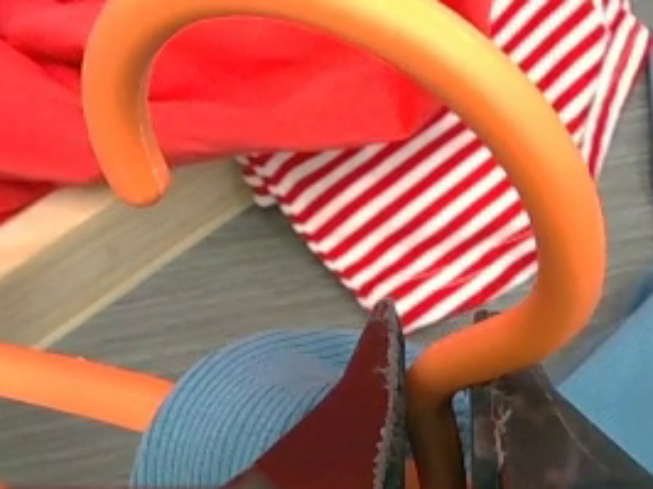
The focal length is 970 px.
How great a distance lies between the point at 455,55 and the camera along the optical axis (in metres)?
0.09

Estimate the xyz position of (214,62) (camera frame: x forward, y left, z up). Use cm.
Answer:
(28.3, 3.1, 5.2)

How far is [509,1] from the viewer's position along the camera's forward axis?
0.33 metres

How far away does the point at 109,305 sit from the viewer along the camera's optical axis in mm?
369

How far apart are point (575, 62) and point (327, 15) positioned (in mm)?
259

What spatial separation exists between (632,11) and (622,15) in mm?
26

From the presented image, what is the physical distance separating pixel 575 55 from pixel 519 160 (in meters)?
0.26

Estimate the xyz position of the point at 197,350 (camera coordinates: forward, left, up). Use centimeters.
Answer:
(35.6, 4.5, -3.7)

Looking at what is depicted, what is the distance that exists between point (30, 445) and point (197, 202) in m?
0.10

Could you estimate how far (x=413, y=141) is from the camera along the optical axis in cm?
34.1

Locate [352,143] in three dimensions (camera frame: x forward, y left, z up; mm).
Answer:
(274, -8, 28)

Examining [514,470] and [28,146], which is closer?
[514,470]

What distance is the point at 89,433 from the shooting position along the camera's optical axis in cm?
34.9

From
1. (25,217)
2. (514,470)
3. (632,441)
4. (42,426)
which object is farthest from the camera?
(42,426)

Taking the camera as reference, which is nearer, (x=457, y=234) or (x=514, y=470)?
(x=514, y=470)

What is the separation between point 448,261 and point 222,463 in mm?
209

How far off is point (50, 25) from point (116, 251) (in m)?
0.09

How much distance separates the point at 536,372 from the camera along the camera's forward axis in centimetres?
11.6

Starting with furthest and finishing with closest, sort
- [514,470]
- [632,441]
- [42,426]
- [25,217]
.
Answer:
[42,426] > [25,217] > [632,441] > [514,470]

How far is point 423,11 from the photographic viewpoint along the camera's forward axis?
87 millimetres

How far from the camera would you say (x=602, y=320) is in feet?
1.10

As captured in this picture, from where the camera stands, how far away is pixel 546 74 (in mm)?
333
